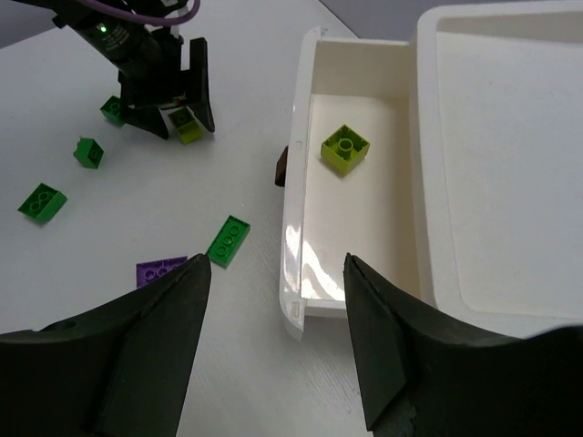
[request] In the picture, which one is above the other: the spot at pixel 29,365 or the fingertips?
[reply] the fingertips
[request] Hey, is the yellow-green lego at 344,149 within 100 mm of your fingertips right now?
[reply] no
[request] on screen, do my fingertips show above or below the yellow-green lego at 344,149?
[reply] below
